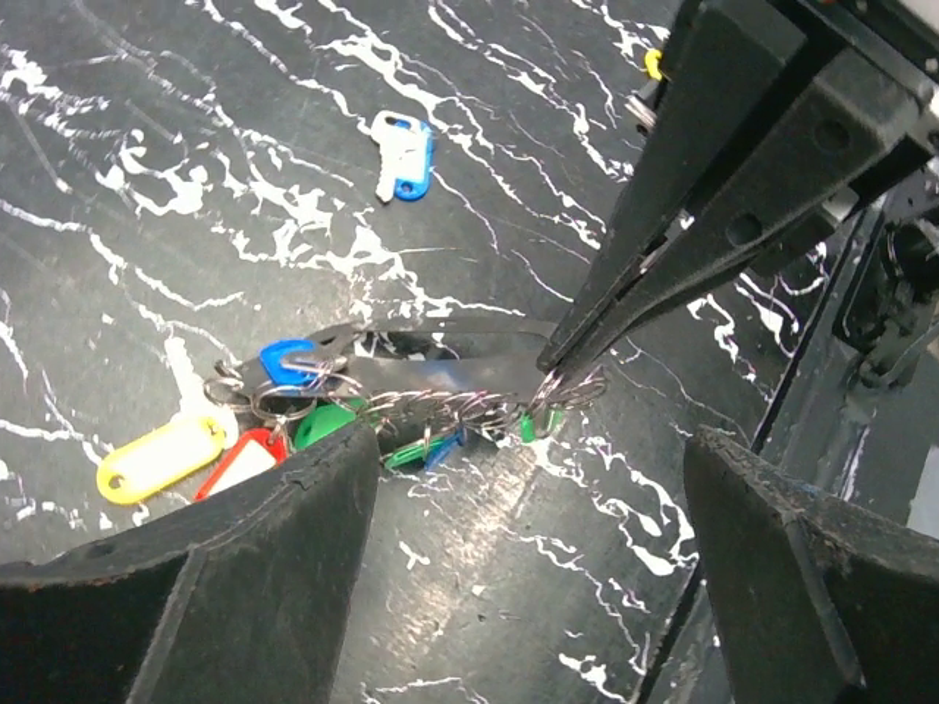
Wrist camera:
Between the blue tag at pixel (283, 377) and the yellow tag at pixel (159, 458), which sits closer to the robot's fingertips?
A) the yellow tag B) the blue tag
-> B
If the blue tag at pixel (283, 377) had to go to where the red tag at pixel (258, 451) is, what would the move be in the camera's left/right, up/down and forward/back directions?
A) left by 0.023 meters, down by 0.032 meters, forward by 0.030 meters B) right by 0.023 meters, down by 0.032 meters, forward by 0.030 meters C) left by 0.023 meters, up by 0.032 meters, forward by 0.030 meters D) right by 0.023 meters, up by 0.032 meters, forward by 0.030 meters
-> A
